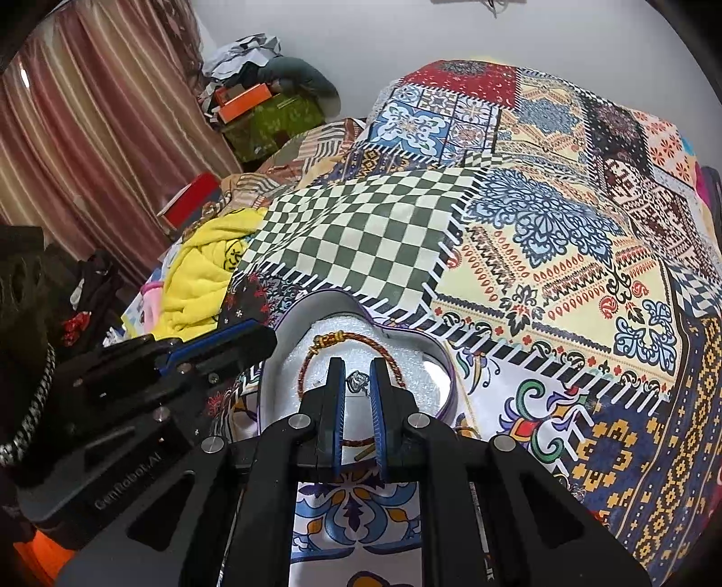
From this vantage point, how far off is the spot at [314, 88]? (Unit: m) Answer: 1.218 m
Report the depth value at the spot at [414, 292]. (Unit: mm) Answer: 177 mm
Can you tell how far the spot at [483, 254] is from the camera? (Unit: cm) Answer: 15.9 cm
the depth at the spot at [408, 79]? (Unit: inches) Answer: 17.2 in
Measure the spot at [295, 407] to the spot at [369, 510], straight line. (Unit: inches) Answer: 2.7 in
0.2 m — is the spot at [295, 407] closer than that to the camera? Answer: Yep
